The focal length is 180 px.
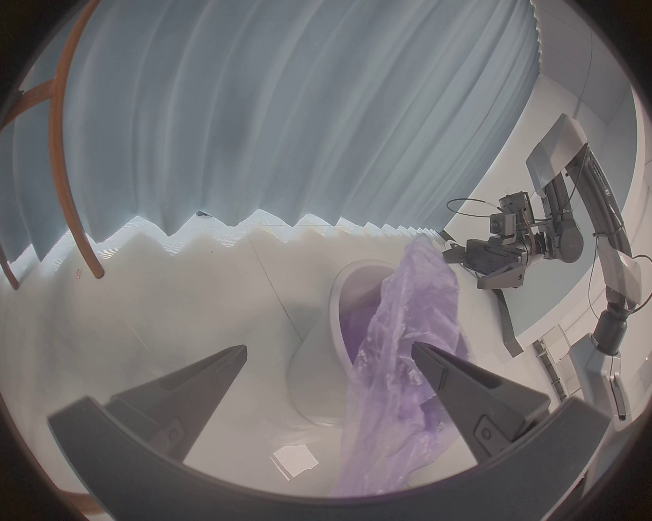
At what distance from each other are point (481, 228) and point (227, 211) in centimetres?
241.4

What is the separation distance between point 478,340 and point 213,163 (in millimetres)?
1296

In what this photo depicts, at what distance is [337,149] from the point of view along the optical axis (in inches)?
21.66

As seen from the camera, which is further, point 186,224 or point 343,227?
point 343,227

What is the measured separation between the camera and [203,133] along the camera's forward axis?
0.297m

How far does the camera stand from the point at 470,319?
0.793 metres

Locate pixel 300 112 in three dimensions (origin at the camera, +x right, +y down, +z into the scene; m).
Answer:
(-0.070, -0.400, 0.386)

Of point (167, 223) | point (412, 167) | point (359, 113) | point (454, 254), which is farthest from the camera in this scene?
point (412, 167)

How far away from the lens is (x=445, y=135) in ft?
2.178

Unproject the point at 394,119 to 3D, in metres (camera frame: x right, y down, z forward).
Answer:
(0.232, -0.479, 0.474)

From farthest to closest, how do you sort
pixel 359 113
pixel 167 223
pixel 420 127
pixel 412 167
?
pixel 412 167 → pixel 420 127 → pixel 359 113 → pixel 167 223

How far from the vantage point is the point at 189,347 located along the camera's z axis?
0.245 metres

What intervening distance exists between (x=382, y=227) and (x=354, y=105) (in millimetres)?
819

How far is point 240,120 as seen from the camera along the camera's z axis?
291 millimetres

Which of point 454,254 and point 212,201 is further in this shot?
point 212,201

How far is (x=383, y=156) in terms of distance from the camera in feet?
2.095

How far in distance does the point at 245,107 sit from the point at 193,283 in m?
0.397

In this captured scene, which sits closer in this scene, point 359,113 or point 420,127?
point 359,113

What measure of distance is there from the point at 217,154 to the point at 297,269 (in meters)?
0.376

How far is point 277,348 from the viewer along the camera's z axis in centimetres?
32.9

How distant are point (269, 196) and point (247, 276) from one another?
0.913 ft

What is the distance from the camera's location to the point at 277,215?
1.905 ft

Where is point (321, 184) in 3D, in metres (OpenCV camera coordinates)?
(-0.018, -0.287, 0.635)
